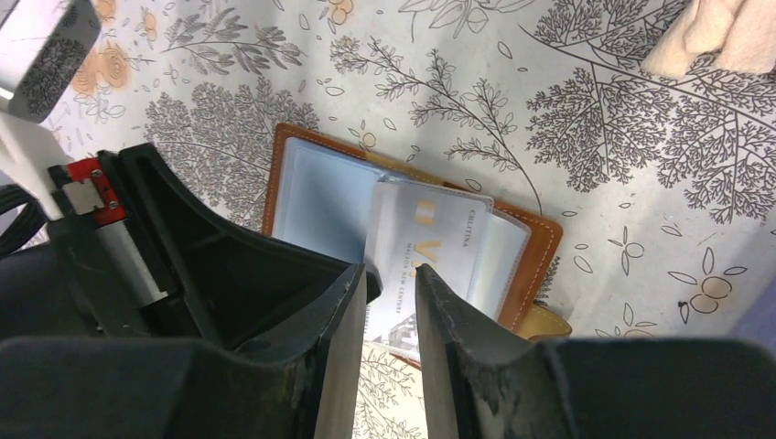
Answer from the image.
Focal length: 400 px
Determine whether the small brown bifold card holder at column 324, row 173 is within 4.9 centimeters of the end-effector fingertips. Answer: No.
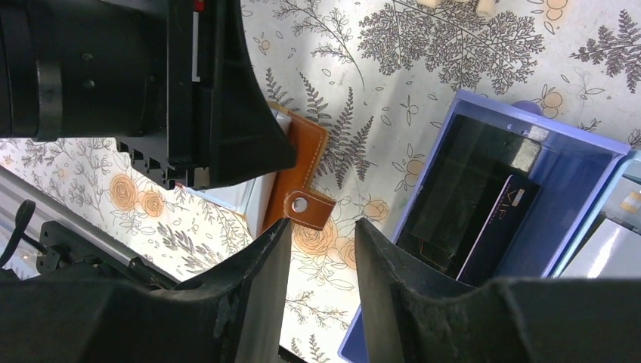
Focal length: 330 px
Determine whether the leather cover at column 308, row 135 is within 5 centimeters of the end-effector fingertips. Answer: No.
